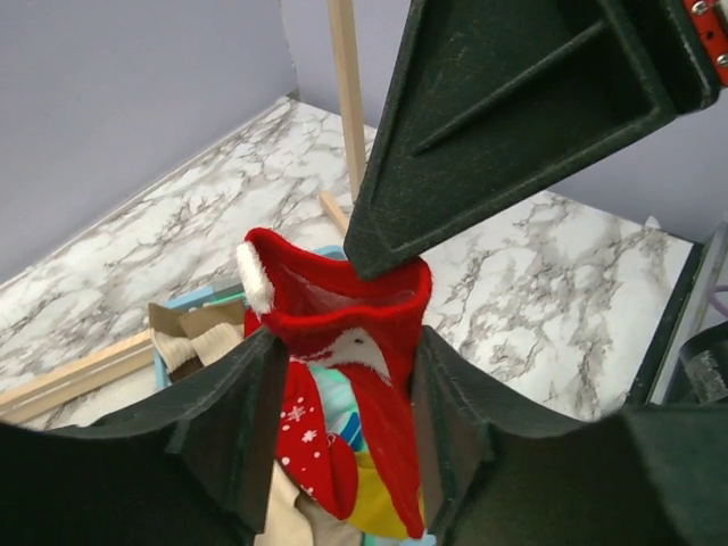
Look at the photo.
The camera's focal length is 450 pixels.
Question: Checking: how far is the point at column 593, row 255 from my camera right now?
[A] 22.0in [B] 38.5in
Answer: [A] 22.0in

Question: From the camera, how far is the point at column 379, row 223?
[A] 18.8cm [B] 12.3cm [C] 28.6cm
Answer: [B] 12.3cm

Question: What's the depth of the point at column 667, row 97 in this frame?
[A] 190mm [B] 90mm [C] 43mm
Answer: [B] 90mm

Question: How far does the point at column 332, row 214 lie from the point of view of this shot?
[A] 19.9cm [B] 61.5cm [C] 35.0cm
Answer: [B] 61.5cm

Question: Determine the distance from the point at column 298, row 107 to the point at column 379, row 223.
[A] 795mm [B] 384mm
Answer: [A] 795mm

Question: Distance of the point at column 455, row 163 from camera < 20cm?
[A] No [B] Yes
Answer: [B] Yes

